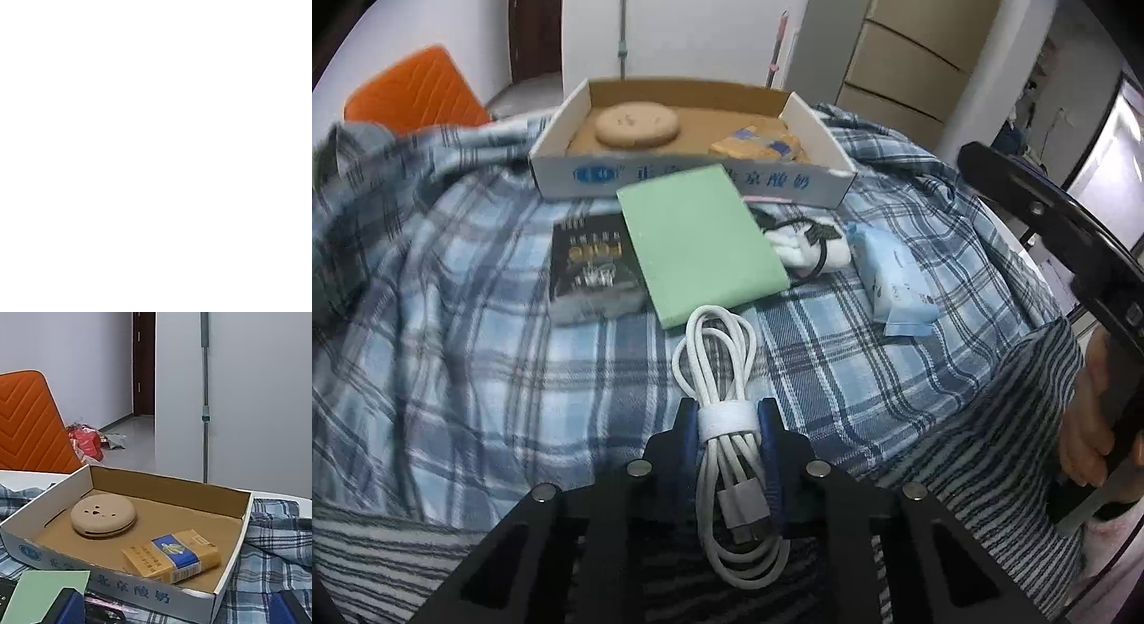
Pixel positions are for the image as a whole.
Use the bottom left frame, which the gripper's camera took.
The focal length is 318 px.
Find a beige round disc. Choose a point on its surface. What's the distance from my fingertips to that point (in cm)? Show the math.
Where the fingertips would meet: at (176, 597), depth ≈ 12.9 cm
Beige round disc: at (103, 517), depth ≈ 37.3 cm
Forward = object depth − fingertip depth = 37.3 − 12.9 = 24.4 cm
Right of the fingertips ≈ -8.5 cm
Down from the fingertips ≈ -2.8 cm
Total distance = √(forward² + right² + down²) = √(24.4² + (-8.5)² + (-2.8)²) = 26.0 cm
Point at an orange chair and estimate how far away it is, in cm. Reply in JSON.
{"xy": [10, 429], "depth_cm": 89.1}
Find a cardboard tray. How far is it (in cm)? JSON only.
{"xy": [113, 574], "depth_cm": 26.1}
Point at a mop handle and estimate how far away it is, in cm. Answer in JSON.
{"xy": [205, 388], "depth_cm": 132.0}
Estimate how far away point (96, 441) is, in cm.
258.9
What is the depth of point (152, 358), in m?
3.776
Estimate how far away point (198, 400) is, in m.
1.364
